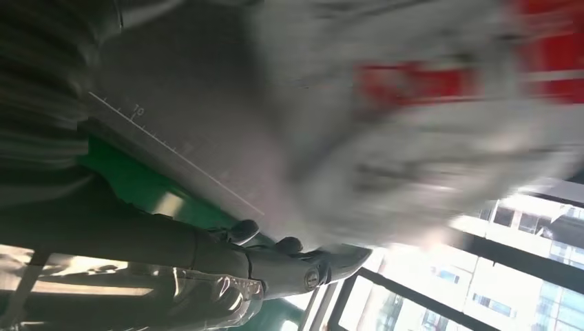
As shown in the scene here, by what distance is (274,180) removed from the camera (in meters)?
0.32

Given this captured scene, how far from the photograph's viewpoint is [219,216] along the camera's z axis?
0.28 metres
